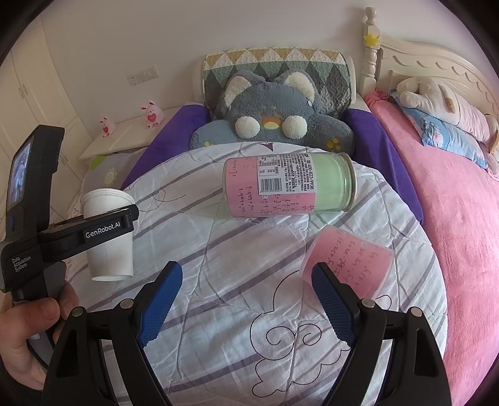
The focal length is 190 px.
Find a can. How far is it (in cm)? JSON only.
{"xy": [305, 182], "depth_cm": 17.3}
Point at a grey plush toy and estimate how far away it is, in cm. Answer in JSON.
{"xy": [279, 110], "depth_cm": 64.0}
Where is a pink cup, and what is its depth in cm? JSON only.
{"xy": [361, 264], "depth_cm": 12.3}
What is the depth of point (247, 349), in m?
0.146
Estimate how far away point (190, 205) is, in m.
0.251
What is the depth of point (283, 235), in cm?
20.8
